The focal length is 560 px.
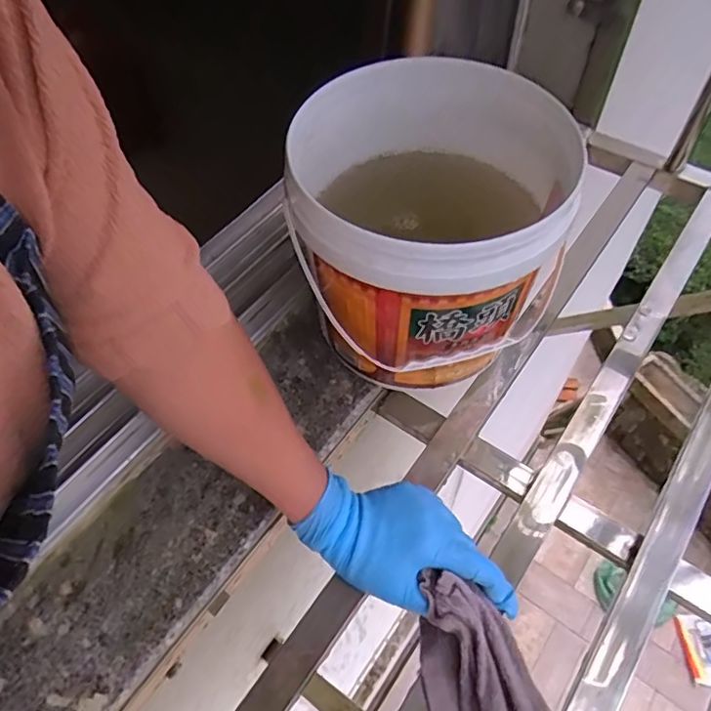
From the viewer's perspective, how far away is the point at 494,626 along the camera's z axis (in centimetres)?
40.3

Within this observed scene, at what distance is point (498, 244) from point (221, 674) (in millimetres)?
601

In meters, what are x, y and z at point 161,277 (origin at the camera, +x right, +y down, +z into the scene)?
(-0.107, -0.043, 0.312)

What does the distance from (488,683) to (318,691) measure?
0.338 metres

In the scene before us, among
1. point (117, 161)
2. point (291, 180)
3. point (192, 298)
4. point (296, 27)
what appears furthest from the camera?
point (296, 27)

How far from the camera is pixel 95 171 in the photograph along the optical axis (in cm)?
26.3

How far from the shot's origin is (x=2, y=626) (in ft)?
1.370

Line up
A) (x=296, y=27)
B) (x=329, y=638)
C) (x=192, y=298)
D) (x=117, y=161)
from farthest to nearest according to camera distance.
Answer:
(x=296, y=27) → (x=329, y=638) → (x=192, y=298) → (x=117, y=161)

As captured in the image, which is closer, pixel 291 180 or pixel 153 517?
pixel 291 180

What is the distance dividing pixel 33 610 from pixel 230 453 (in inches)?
8.02

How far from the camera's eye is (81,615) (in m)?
0.422

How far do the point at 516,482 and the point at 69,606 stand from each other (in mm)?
380

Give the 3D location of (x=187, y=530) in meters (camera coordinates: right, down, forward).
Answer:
(-0.135, 0.141, 0.454)

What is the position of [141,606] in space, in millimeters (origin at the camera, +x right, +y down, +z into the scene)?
(-161, 189, 424)

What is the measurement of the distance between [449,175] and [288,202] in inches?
6.99

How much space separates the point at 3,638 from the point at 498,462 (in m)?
0.418

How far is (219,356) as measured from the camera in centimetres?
34.9

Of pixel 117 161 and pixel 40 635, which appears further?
pixel 40 635

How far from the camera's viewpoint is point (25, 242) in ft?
0.770

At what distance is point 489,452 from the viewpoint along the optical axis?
524mm

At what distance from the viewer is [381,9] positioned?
79.0 centimetres

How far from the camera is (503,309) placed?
1.391 feet

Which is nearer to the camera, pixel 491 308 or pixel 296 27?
pixel 491 308
